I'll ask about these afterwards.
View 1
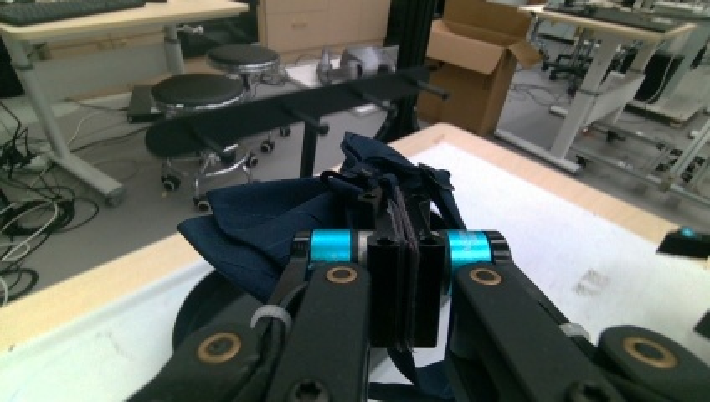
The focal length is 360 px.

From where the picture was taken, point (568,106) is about 277 cm away.
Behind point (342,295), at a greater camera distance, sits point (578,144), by 210 cm.
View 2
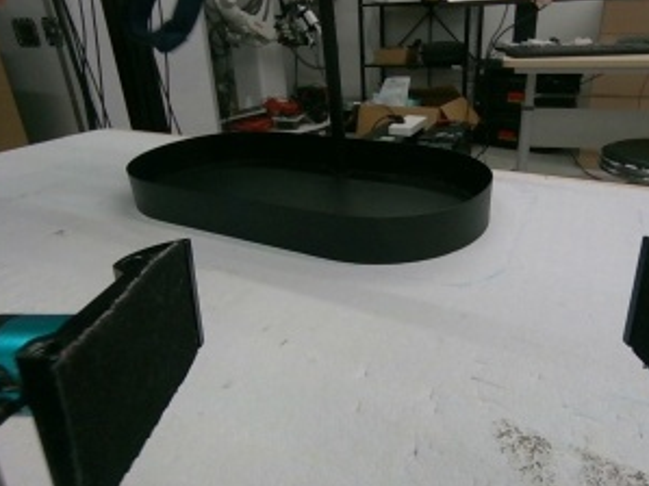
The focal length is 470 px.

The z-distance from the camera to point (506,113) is 258 cm.
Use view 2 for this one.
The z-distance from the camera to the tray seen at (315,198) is 39 cm.
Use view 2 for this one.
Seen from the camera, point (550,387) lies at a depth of 18 cm.
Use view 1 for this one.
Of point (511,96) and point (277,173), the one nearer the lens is point (277,173).
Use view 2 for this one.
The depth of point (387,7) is 296 cm.
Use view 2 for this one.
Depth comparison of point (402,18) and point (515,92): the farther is point (402,18).
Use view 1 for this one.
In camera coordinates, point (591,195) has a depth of 56 cm.
